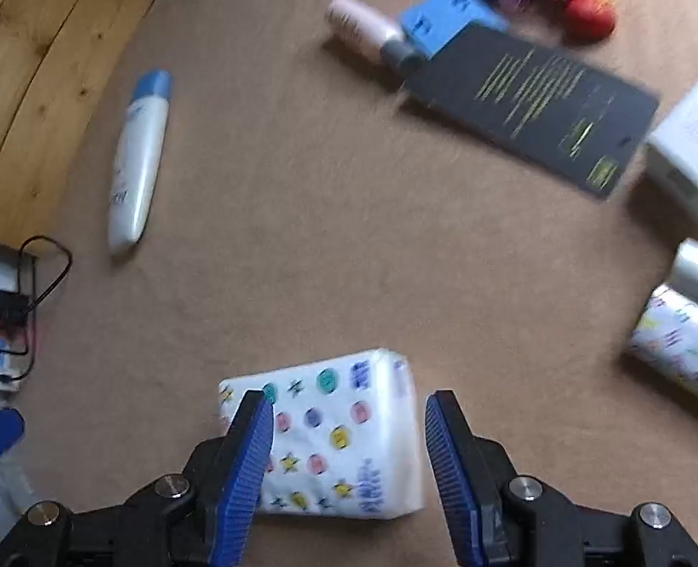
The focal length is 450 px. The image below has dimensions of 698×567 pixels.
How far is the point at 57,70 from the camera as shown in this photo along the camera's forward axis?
38.8 cm

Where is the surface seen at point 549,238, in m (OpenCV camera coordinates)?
(0.069, -0.016, 0.141)

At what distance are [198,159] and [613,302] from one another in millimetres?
245

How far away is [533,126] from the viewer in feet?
0.49

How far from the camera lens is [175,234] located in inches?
10.14

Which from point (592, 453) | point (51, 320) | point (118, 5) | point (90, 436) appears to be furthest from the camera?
point (118, 5)

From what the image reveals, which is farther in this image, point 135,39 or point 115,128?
point 135,39

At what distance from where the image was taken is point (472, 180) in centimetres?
16.2

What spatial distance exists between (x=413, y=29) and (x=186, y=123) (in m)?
0.18

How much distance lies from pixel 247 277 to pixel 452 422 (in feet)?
0.46

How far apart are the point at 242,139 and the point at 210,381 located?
137 millimetres

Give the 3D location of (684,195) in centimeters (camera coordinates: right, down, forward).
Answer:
(10.6, -2.8, 11.0)

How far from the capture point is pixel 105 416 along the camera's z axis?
26.1 centimetres

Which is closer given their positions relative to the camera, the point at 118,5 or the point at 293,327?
the point at 293,327

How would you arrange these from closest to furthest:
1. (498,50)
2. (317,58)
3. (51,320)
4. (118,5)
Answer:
1. (498,50)
2. (317,58)
3. (51,320)
4. (118,5)

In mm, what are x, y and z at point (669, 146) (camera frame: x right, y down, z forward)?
(96, -42, 104)

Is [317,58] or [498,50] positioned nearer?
[498,50]

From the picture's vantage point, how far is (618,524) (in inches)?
2.65

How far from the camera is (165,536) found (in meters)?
0.06

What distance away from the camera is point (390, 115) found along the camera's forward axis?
0.626 feet

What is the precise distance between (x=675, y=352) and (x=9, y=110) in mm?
575

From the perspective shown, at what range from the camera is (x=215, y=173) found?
25.1cm

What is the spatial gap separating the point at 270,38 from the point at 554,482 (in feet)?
0.95
